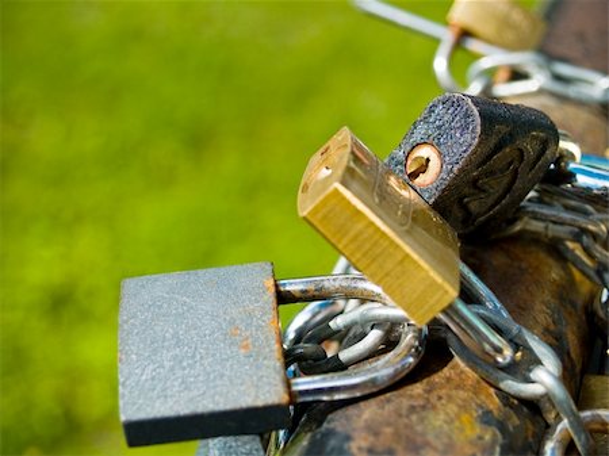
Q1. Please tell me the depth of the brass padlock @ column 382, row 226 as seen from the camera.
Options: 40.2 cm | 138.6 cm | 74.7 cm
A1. 40.2 cm

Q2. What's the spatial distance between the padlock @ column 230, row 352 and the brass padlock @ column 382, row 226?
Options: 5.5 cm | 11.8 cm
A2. 5.5 cm

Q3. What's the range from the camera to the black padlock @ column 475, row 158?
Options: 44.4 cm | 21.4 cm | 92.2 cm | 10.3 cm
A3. 44.4 cm

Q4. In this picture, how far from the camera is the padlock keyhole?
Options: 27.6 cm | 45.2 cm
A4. 45.2 cm

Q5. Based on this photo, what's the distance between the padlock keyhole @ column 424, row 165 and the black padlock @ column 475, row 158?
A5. 1.6 cm

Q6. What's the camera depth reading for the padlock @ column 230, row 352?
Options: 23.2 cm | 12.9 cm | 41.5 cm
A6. 41.5 cm

